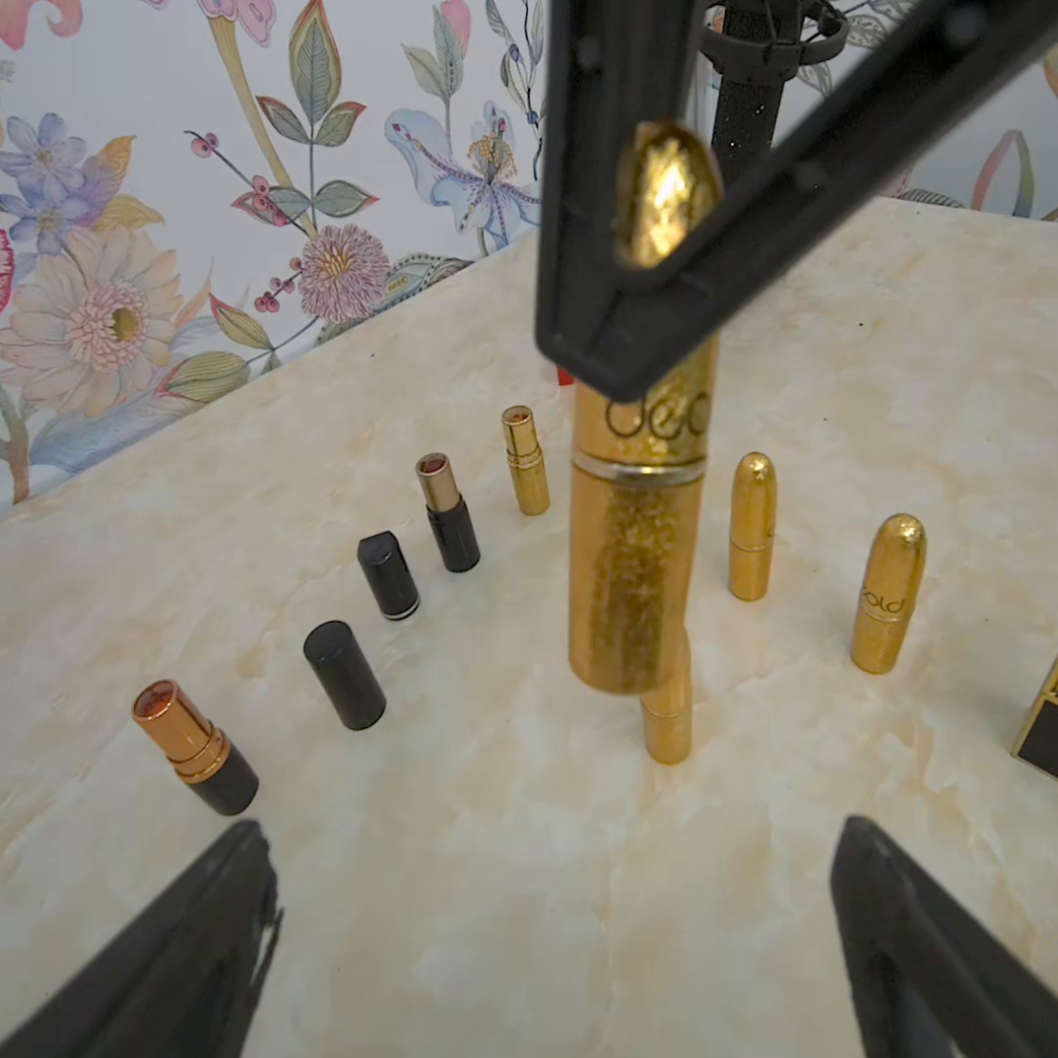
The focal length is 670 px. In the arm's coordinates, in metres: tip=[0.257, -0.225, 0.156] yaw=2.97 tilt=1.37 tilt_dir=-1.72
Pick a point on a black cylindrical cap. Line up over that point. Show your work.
Black cylindrical cap: at (331, 648)
Where the gripper would land: below the picture
Offset right in the picture ≈ -0.107 m
Offset up in the picture ≈ 0.129 m
Picture right, in the arm's axes = (cos(yaw), sin(yaw)) = (cos(2.97), sin(2.97)) = (-0.985, 0.171)
Picture up, in the arm's axes = (-sin(yaw), cos(yaw)) = (-0.171, -0.985)
Move = offset right × picture right + offset up × picture up = -0.107 × (-0.985, 0.171) + 0.129 × (-0.171, -0.985) = (0.083, -0.145) m
Goal = tip + move = (0.257, -0.225) + (0.083, -0.145) = (0.340, -0.370) m
Length of the move = √(0.083² + (-0.145)²) = 0.167 m
Already lined up (within 0.02 m)? 0.167 ≥ 0.02, so no
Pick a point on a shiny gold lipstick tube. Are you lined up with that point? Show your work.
Shiny gold lipstick tube: at (895, 562)
Where the gripper would land: below the picture
Offset right in the picture ≈ 0.111 m
Offset up in the picture ≈ 0.127 m
Picture right, in the arm's axes = (cos(yaw), sin(yaw)) = (cos(2.97), sin(2.97)) = (-0.985, 0.171)
Picture up, in the arm's axes = (-sin(yaw), cos(yaw)) = (-0.171, -0.985)
Move = offset right × picture right + offset up × picture up = 0.111 × (-0.985, 0.171) + 0.127 × (-0.171, -0.985) = (-0.131, -0.106) m
Goal = tip + move = (0.257, -0.225) + (-0.131, -0.106) = (0.126, -0.331) m
Length of the move = √((-0.131)² + (-0.106)²) = 0.169 m
Lined up (within 0.02 m)? 0.169 ≥ 0.02, so no
